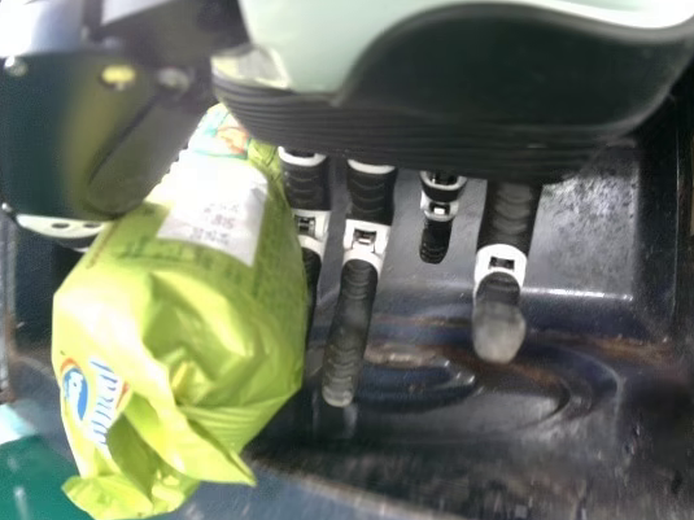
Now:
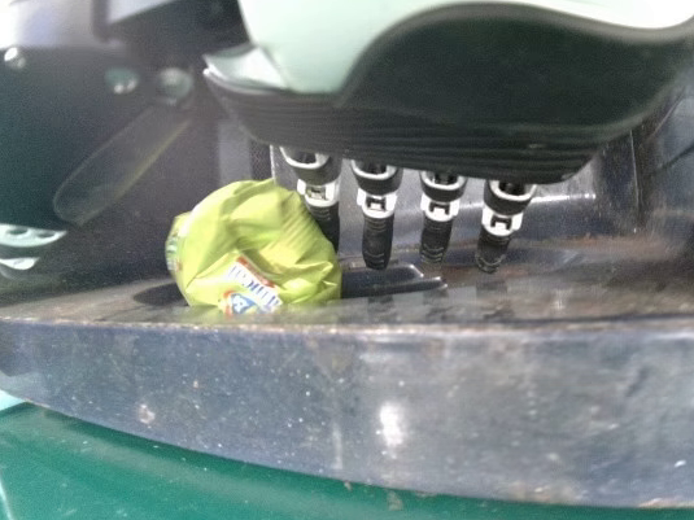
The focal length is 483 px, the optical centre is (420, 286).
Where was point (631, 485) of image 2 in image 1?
out of view
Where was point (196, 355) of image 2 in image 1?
[249, 488]
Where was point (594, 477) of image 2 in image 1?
out of view
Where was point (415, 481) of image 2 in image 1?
out of view
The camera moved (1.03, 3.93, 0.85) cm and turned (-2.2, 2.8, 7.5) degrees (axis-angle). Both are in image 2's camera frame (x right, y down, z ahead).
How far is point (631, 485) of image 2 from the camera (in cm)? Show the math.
Same point in image 1: out of view, so can't triangulate
Depth by eye ≈ 8.0 cm
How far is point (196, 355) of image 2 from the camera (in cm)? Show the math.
Same point in image 1: (249, 488)
Lens distortion: too large to triangulate
Depth by eye ≈ 11.2 cm
